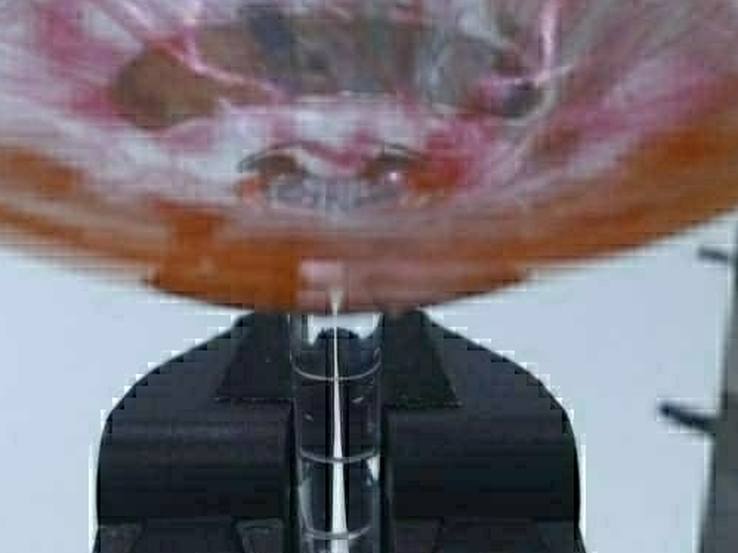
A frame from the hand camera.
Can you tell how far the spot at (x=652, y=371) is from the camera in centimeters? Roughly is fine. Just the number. 86
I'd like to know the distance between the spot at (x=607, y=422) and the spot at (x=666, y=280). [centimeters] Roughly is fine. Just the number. 31
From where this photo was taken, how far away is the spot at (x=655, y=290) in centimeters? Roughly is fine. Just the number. 101
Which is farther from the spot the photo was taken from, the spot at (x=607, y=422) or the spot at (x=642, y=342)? spot at (x=642, y=342)
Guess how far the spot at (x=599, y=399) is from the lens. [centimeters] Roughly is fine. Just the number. 81
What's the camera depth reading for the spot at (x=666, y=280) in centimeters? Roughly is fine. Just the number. 104
